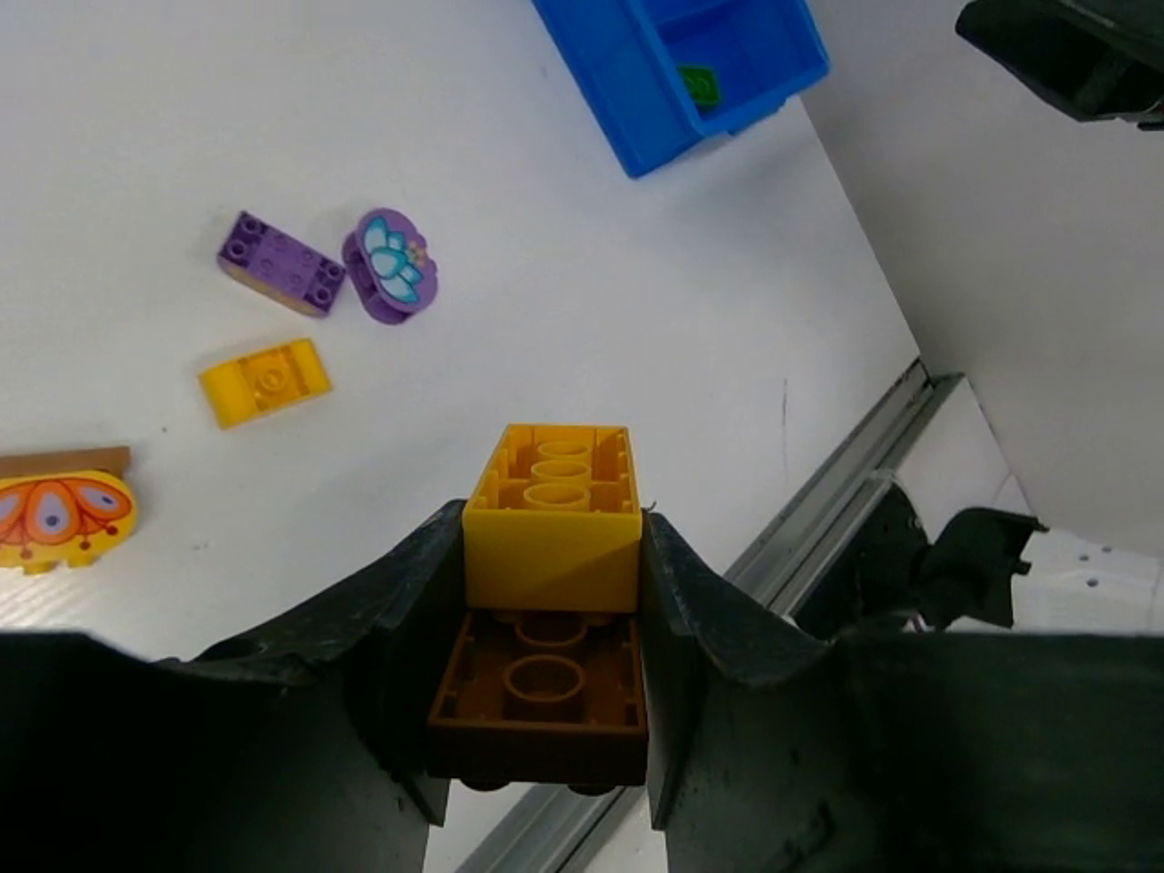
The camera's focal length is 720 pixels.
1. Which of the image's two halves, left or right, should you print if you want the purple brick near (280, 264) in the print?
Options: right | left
left
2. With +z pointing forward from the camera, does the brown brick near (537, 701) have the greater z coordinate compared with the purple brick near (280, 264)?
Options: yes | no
no
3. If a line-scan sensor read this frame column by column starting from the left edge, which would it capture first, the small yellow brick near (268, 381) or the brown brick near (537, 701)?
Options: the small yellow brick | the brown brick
the small yellow brick
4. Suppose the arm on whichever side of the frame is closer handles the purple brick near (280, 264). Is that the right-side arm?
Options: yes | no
no
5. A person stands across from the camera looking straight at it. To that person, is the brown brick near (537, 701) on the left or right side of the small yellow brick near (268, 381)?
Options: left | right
left
